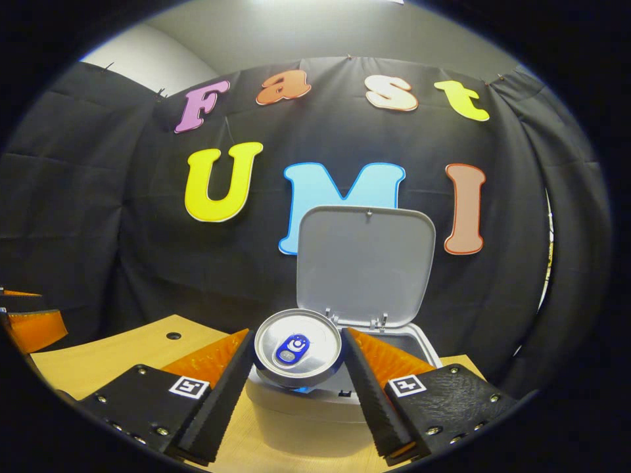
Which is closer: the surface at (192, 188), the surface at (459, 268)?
The surface at (459, 268)
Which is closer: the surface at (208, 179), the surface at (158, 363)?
The surface at (158, 363)
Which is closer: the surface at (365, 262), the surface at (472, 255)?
The surface at (365, 262)
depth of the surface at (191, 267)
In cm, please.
64.2 centimetres
